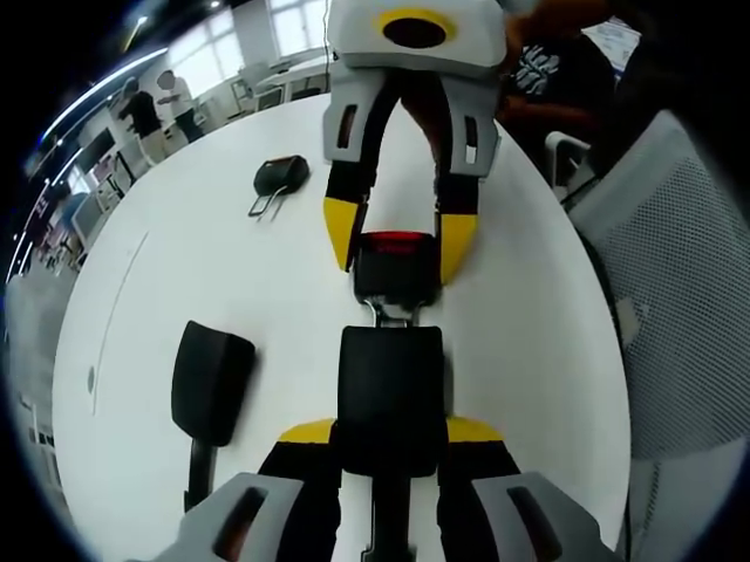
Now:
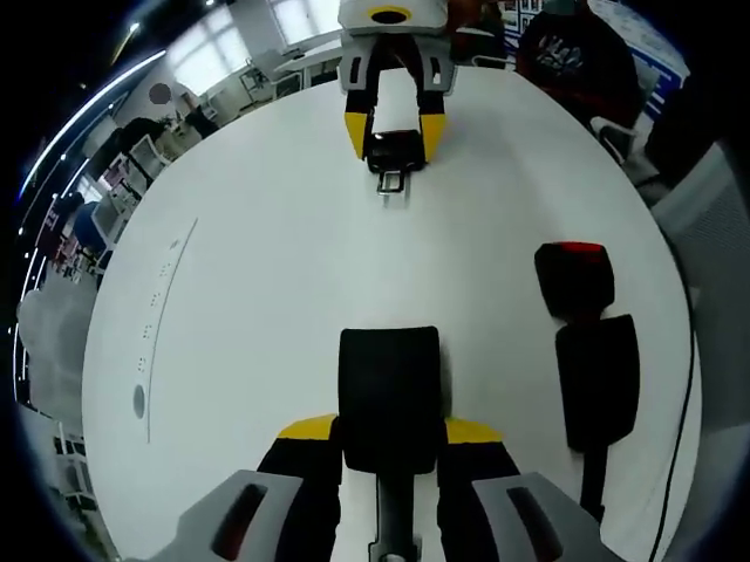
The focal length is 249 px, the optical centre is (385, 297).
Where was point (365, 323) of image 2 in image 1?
[213, 311]
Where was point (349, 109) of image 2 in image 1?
moved
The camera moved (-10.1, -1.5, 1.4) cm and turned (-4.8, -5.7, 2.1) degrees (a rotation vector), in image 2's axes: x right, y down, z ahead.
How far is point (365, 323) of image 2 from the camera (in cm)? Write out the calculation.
In image 1: (213, 311)
Lens distortion: too large to triangulate
Estimated depth: about 15.4 cm
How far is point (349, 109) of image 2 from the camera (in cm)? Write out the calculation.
In image 1: it moved, so can't triangulate
Estimated depth: about 16.5 cm
